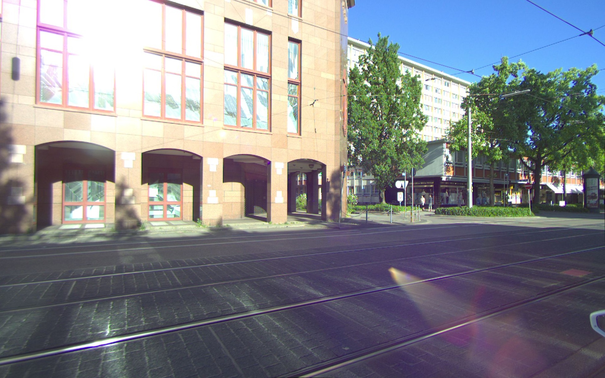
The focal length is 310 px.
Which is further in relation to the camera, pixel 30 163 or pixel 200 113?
pixel 200 113

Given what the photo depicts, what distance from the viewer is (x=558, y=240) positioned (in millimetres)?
9536

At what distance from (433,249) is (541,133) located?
120 feet

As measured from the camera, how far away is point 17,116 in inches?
467

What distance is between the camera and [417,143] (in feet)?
118

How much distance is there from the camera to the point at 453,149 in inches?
1476

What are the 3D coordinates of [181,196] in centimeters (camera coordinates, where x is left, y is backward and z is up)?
(706, -1773, -26)

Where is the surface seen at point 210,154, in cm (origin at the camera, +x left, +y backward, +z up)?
(473, -1555, 179)

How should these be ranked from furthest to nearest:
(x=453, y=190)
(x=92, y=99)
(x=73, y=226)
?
(x=453, y=190)
(x=92, y=99)
(x=73, y=226)

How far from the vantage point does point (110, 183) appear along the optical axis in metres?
16.0

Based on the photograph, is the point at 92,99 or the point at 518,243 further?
the point at 92,99

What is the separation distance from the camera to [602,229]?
1297 centimetres

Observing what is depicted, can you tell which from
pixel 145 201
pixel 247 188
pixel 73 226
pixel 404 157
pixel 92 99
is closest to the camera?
pixel 73 226

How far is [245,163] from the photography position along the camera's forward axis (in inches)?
805

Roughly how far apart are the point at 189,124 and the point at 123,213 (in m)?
4.89

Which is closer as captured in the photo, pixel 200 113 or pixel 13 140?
pixel 13 140

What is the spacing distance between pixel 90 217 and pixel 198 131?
6664mm

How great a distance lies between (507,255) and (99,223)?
14.7 metres

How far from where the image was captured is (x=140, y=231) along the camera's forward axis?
12.4m

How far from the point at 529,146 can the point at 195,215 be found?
40463 millimetres

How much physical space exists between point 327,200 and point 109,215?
11.9m

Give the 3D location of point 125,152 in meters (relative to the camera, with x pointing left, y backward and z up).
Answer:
(7.93, -13.72, 1.64)

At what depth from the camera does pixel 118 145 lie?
13.6 metres
